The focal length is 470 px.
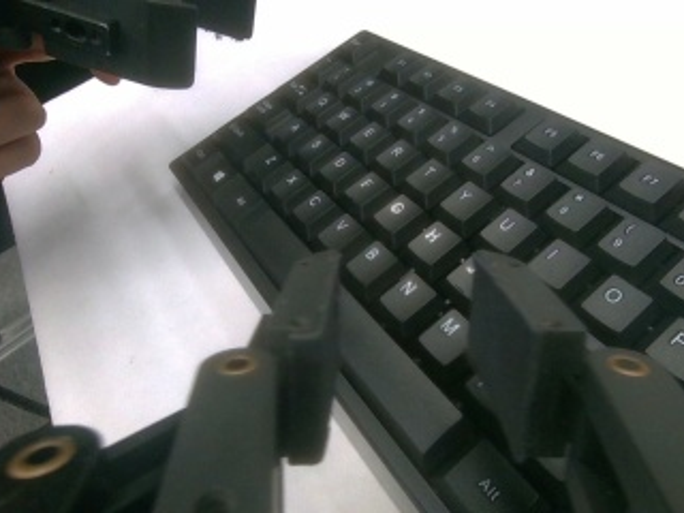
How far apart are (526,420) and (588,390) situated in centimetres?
1.2

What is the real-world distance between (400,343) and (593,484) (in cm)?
7.7

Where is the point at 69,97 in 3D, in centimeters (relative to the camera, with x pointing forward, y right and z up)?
(34.8, -19.9, 11.7)

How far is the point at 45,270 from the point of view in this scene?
0.236m

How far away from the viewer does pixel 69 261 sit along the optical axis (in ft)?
0.767

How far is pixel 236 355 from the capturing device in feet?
0.236

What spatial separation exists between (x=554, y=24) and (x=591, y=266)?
17.2cm

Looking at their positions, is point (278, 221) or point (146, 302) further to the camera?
point (146, 302)

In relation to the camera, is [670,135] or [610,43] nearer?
[670,135]

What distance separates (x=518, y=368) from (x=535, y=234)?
7.5cm

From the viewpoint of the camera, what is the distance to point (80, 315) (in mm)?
209

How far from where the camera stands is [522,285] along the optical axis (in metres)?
0.085

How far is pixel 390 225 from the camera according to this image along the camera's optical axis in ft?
0.525

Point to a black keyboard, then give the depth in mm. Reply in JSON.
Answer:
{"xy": [509, 193], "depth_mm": 152}

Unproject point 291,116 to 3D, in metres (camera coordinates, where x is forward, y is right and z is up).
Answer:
(0.222, -0.023, 0.066)

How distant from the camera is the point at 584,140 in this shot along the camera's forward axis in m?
0.158

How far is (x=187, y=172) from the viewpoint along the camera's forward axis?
0.736ft

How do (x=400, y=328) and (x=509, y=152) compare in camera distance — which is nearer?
(x=400, y=328)
